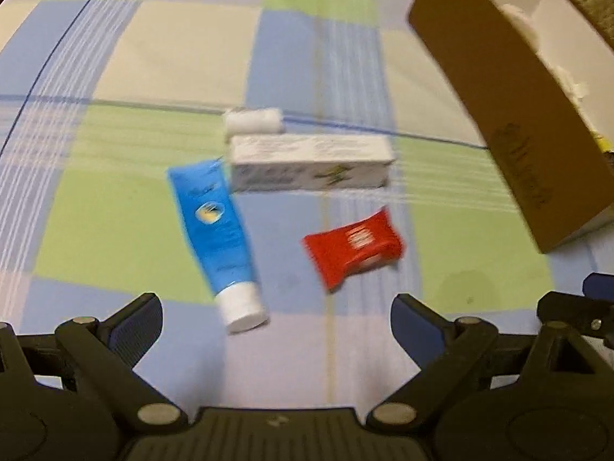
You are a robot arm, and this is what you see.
<question>width check, the blue hand-cream tube vs 2 inches: is it wider</question>
<answer>No.</answer>
<question>Compute the depth of the red snack packet in camera coordinates. Measure in inches. Roughly is fine. Say it as you would aloud.</question>
<answer>Eleven inches.</answer>
